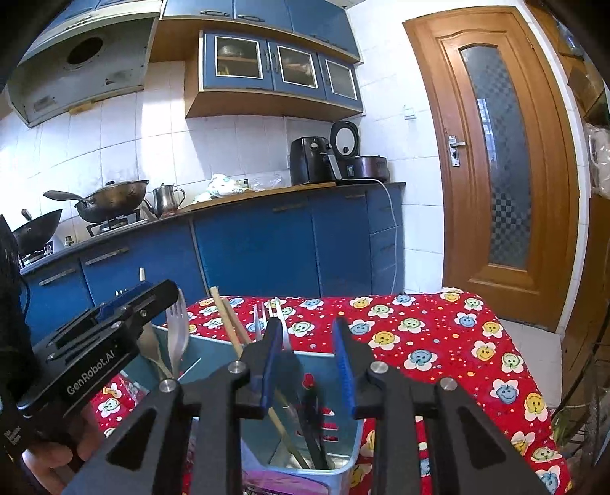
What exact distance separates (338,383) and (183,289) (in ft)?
2.154

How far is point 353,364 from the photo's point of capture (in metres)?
0.080

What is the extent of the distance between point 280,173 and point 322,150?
0.338 metres

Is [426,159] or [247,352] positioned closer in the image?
[247,352]

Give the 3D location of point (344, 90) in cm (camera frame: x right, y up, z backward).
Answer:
(24.9, 112.6, -118.9)

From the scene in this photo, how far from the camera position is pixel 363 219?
1142 mm

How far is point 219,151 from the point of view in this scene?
1103 millimetres

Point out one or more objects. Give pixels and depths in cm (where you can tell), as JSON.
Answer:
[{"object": "table", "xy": [438, 342], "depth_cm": 24.8}, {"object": "wooden door", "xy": [495, 160]}, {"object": "black-handled utensil", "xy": [314, 419]}]

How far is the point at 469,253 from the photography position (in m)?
1.100

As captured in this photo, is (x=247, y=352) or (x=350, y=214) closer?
(x=247, y=352)

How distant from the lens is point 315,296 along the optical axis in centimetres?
101.0

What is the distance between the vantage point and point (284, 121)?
1302 millimetres

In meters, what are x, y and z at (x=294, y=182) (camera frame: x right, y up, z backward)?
(-0.061, 0.456, -1.239)

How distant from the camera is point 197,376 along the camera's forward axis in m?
0.153

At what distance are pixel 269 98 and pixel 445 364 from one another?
1.266 m

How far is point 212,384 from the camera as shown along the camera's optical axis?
0.213ft

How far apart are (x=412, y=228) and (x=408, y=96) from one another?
870mm

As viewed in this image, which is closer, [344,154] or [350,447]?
[350,447]
